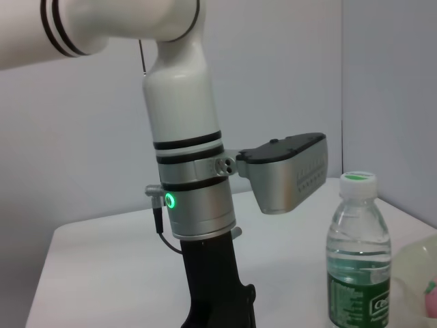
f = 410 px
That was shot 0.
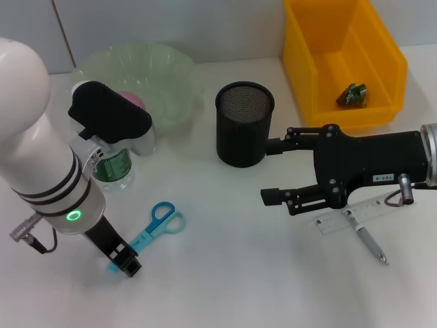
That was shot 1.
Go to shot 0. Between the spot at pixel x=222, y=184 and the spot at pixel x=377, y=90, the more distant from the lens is the spot at pixel x=377, y=90.
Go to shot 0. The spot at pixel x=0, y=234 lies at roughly 0.781 metres from the camera.
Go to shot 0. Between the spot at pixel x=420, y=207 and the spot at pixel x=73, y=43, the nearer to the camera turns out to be the spot at pixel x=73, y=43.
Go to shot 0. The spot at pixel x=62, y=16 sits 0.298 metres from the camera.
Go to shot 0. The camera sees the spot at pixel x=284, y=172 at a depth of 0.294 metres.
